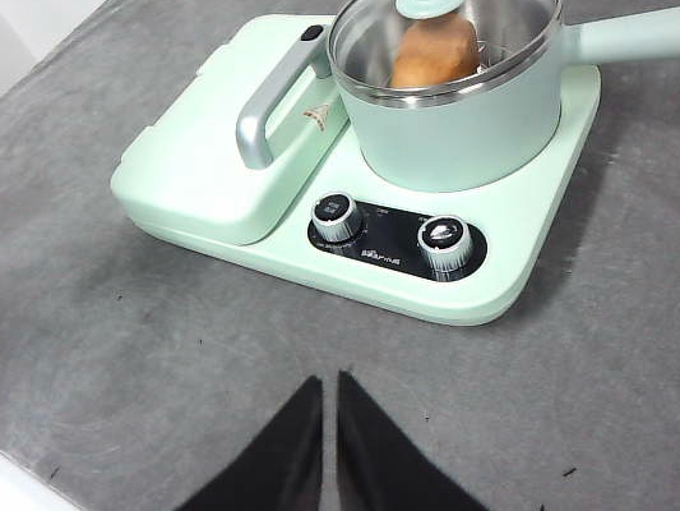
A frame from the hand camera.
Q: The spot at 630,210 from the spot at 634,480, distance? [centimetres] Just the number.
A: 19.6
Q: Which is farther from the spot the photo was taken from, the spot at 606,427 or the spot at 61,0?
A: spot at 61,0
Q: How far would I have to move to get from the spot at 605,343 to the spot at 61,0 in a straight line? [centimetres] Just the number.
A: 139.3
Q: Estimate the camera's range to the spot at 576,113. [centimetres] Just the number.
A: 42.6
Q: From where this photo was taken, how far away is the spot at 634,480? [centimetres] Just the number.
A: 32.2
